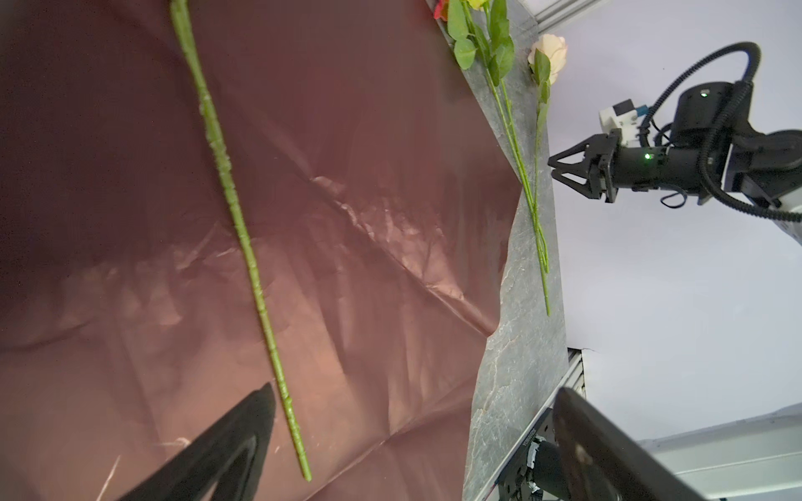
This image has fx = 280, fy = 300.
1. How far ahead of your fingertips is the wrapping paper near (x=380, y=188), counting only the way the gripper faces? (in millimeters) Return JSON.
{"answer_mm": 205}
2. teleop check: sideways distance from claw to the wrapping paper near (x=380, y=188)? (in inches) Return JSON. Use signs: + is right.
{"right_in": -0.8}
